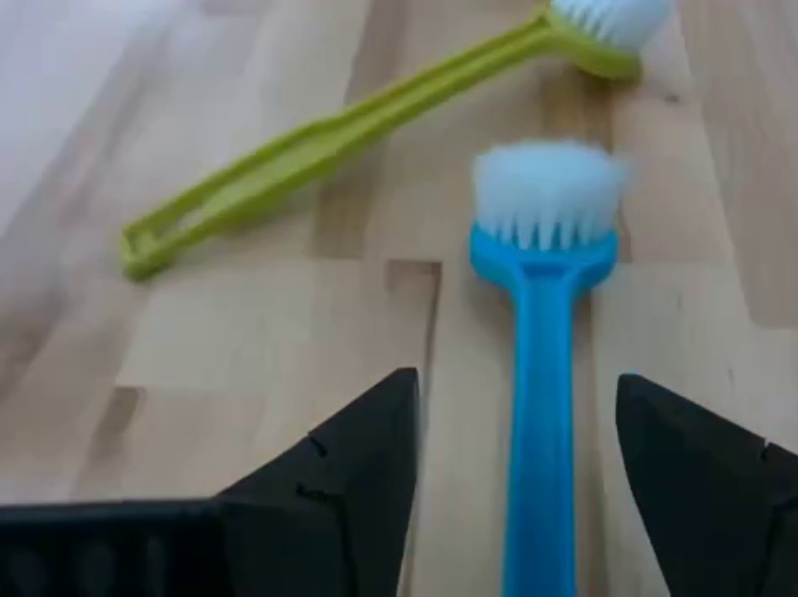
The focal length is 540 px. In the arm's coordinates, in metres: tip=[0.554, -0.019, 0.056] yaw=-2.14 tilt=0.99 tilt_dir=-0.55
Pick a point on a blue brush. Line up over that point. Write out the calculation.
Blue brush: at (549, 184)
Where the gripper would land: (522, 418)
Error right in the picture ≈ 0.010 m
Error up in the picture ≈ 0.059 m
Picture right, in the arm's axes = (cos(yaw), sin(yaw)) = (cos(-2.14), sin(-2.14)) = (-0.539, -0.842)
Picture up, in the arm's axes = (-sin(yaw), cos(yaw)) = (0.842, -0.539)
Move = error right · picture right + error up · picture up = 0.010 · (-0.539, -0.842) + 0.059 · (0.842, -0.539) = (0.044, -0.040) m
Target = tip + move = (0.554, -0.019) + (0.044, -0.040) = (0.598, -0.059) m
Length of the move = √(0.044² + (-0.040)²) = 0.059 m
Lined up to begin with (within 0.02 m)? 0.059 ≥ 0.02, so no
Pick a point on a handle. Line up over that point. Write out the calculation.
Handle: at (539, 549)
Where the gripper would land: (522, 418)
Error right in the picture ≈ 0.002 m
Error up in the picture ≈ -0.026 m
Picture right, in the arm's axes = (cos(yaw), sin(yaw)) = (cos(-2.14), sin(-2.14)) = (-0.539, -0.842)
Picture up, in the arm's axes = (-sin(yaw), cos(yaw)) = (0.842, -0.539)
Move = error right · picture right + error up · picture up = 0.002 · (-0.539, -0.842) + (-0.026) · (0.842, -0.539) = (-0.023, 0.012) m
Target = tip + move = (0.554, -0.019) + (-0.023, 0.012) = (0.531, -0.007) m
Length of the move = √((-0.023)² + 0.012²) = 0.026 m
Lined up to begin with (within 0.02 m)? 0.026 ≥ 0.02, so no
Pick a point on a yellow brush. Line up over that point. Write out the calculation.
Yellow brush: at (594, 27)
Where the gripper would land: (522, 418)
Error right in the picture ≈ 0.032 m
Error up in the picture ≈ 0.134 m
Picture right, in the arm's axes = (cos(yaw), sin(yaw)) = (cos(-2.14), sin(-2.14)) = (-0.539, -0.842)
Picture up, in the arm's axes = (-sin(yaw), cos(yaw)) = (0.842, -0.539)
Move = error right · picture right + error up · picture up = 0.032 · (-0.539, -0.842) + 0.134 · (0.842, -0.539) = (0.096, -0.099) m
Target = tip + move = (0.554, -0.019) + (0.096, -0.099) = (0.650, -0.118) m
Length of the move = √(0.096² + (-0.099)²) = 0.138 m
Lined up to begin with (within 0.02 m)? 0.138 ≥ 0.02, so no
